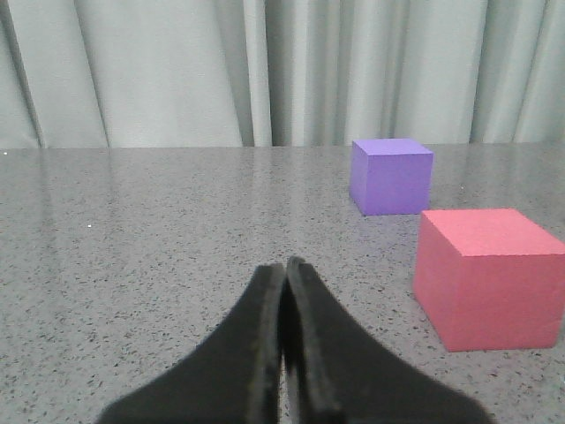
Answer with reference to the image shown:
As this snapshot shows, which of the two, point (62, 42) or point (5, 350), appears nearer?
point (5, 350)

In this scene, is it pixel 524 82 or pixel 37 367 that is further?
pixel 524 82

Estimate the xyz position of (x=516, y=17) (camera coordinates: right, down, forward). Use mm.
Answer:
(330, -248, 619)

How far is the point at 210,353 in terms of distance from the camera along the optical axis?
0.073m

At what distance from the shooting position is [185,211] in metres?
0.421

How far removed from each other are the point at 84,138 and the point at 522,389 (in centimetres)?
61.9

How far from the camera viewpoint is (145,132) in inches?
25.60

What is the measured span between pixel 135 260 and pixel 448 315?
22.5 centimetres

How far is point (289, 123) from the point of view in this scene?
2.224 feet

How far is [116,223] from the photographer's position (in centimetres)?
39.5

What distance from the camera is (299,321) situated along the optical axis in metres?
0.089

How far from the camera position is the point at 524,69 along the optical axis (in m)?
0.646

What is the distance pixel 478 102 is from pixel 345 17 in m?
0.243

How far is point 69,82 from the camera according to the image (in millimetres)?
609

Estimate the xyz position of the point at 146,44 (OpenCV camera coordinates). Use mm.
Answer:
(-191, -206, 607)

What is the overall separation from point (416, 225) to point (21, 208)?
1.242 ft

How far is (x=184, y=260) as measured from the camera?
332mm

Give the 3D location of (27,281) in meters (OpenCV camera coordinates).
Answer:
(-0.178, 0.062, 0.304)

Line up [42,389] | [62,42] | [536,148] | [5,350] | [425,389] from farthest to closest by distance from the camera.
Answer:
[536,148] > [62,42] > [5,350] > [42,389] > [425,389]

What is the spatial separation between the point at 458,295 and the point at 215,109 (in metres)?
0.489

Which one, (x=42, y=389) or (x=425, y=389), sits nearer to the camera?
(x=425, y=389)

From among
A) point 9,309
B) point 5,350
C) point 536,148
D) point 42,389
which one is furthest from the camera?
point 536,148
